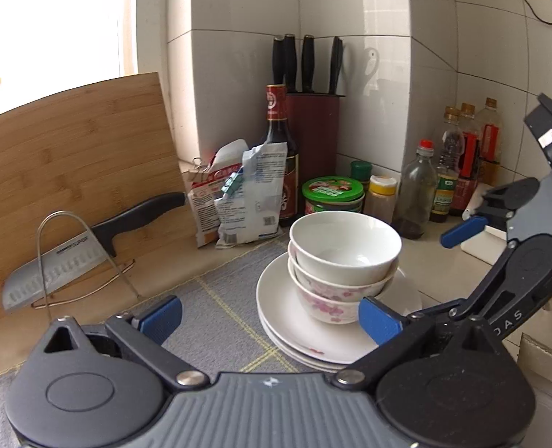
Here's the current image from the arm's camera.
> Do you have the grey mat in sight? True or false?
true
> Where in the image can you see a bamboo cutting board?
(x=73, y=179)
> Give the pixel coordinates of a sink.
not in view
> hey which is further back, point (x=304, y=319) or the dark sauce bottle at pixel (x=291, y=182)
the dark sauce bottle at pixel (x=291, y=182)
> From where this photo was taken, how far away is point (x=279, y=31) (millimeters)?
about 445 millimeters
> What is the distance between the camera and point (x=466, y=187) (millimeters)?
about 476 millimeters
